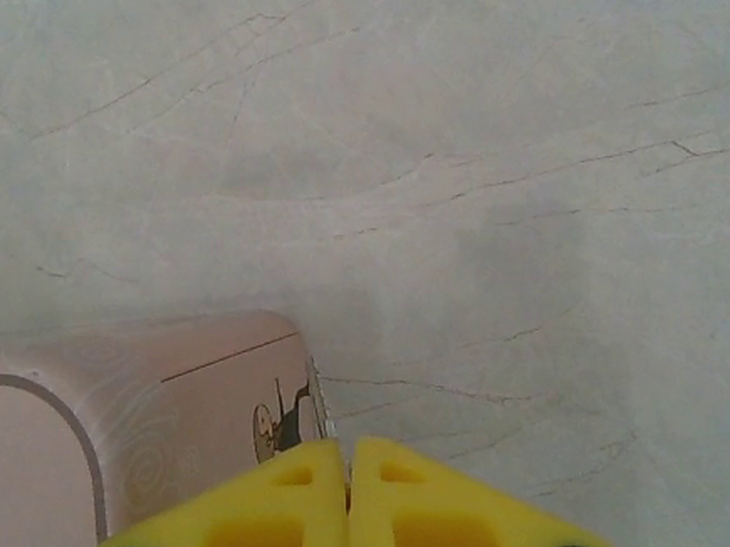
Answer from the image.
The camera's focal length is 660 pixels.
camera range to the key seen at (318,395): 160 millimetres
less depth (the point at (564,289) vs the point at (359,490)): The point at (359,490)
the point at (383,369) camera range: 159 millimetres
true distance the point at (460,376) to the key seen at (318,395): 34 millimetres
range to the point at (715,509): 145 millimetres
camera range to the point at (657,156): 145 millimetres
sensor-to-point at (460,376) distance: 155 millimetres
